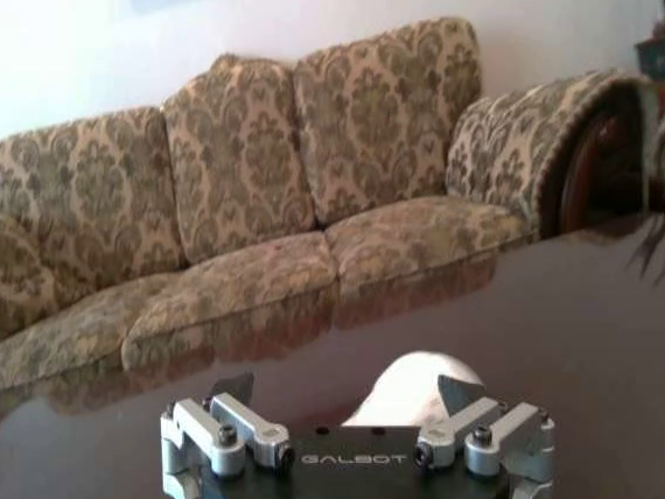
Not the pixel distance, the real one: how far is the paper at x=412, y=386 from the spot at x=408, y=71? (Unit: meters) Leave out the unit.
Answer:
1.38
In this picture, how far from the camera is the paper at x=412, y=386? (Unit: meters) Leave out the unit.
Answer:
0.25
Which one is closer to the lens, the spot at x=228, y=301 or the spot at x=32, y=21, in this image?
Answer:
spot at x=228, y=301
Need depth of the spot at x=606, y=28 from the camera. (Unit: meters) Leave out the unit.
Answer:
1.84
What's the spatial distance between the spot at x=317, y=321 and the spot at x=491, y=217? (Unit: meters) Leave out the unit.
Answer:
0.63
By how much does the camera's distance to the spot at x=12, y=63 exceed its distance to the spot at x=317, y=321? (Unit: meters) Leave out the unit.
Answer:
1.05
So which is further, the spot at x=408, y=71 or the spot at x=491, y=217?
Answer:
spot at x=408, y=71
